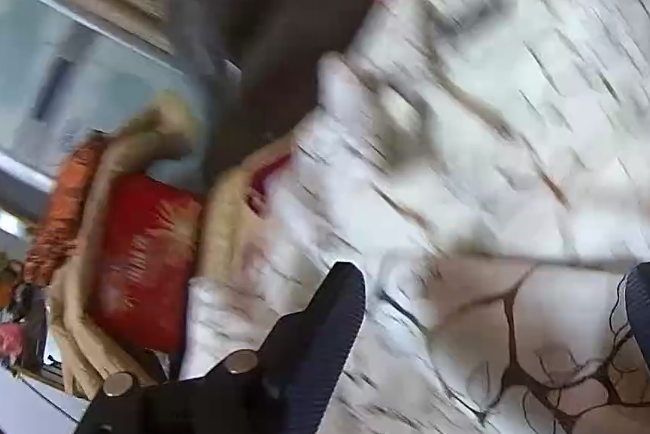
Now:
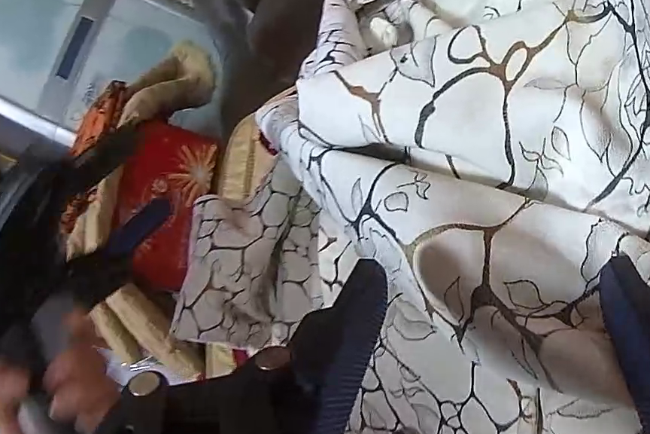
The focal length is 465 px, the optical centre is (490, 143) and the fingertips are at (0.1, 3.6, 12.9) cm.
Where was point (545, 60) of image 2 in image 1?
[596, 163]
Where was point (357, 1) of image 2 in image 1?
[366, 74]
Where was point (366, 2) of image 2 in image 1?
[376, 77]
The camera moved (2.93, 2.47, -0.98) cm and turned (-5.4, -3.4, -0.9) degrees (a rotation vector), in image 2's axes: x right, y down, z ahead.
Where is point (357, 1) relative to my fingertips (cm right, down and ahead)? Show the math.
Same point in image 1: (366, 74)
Lens distortion: too large to triangulate
Estimated depth: about 32.7 cm
Right of the camera: about -9.9 cm
Down from the camera: about -10.6 cm
Offset = (right, down, depth) - fingertips = (-9.9, -10.6, 32.7) - (0.1, 3.6, 12.9) = (-10.0, -14.2, 19.8) cm
Is that point where the fingertips would close? no
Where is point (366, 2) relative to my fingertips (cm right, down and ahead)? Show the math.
Same point in image 1: (376, 77)
Lens distortion: too large to triangulate
Estimated depth: about 31.8 cm
Right of the camera: about -9.0 cm
Down from the camera: about -10.2 cm
Offset = (right, down, depth) - fingertips = (-9.0, -10.2, 31.8) - (0.1, 3.6, 12.9) = (-9.1, -13.8, 18.9) cm
Is that point where the fingertips would close? no
